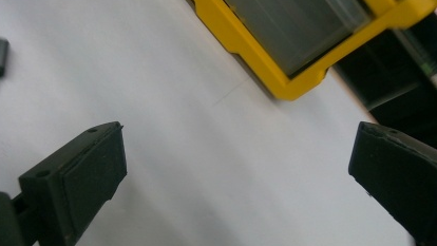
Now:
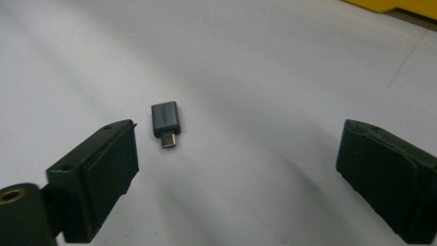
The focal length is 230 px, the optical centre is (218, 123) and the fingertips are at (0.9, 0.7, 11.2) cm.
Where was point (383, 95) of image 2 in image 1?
[210, 109]
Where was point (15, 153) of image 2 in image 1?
out of view
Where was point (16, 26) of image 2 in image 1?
out of view
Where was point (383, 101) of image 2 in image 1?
[208, 113]
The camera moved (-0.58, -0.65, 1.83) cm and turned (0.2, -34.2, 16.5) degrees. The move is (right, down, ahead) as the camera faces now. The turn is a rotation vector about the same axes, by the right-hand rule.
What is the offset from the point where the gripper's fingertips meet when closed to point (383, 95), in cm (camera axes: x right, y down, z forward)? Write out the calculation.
Match in image 1: (210, 109)
Lens distortion: small
Corrected for the turn = (210, 109) rotated by (-0.2, 34.2, -16.5) degrees = (356, 88)
Parallax in x = 356 - 383 = -27 px
Pixels from centre = 356 - 218 = 138 px
Depth = (focal length * move right - pixels from centre * move ahead) / parallax = (230 * (-0.58) - 138 * 1.83) / (-27) = (-133.4 - 252.54) / (-27) = -385.94 / (-27) = 14.3 cm
Right of the camera = (x - centre x) * depth / focal length = (383 - 218) * 14.3 / 230 = 10.3 cm
Down from the camera = (y - centre y) * depth / focal length = (95 - 123) * 14.3 / 230 = -1.7 cm
Offset = (right, down, depth) - fingertips = (10.3, -1.7, 14.3) - (0.9, 0.7, 11.2) = (9.4, -2.4, 3.1) cm
Between the fingers? no
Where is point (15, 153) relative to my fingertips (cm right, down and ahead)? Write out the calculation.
Match in image 1: out of view, so can't triangulate
Estimated depth: about 12.4 cm
Right of the camera = (x - centre x) * depth / focal length = (15 - 218) * 12.4 / 230 = -10.9 cm
Down from the camera = (y - centre y) * depth / focal length = (153 - 123) * 12.4 / 230 = 1.6 cm
Offset = (right, down, depth) - fingertips = (-10.9, 1.6, 12.4) - (0.9, 0.7, 11.2) = (-11.8, 0.9, 1.2) cm
Between the fingers? no
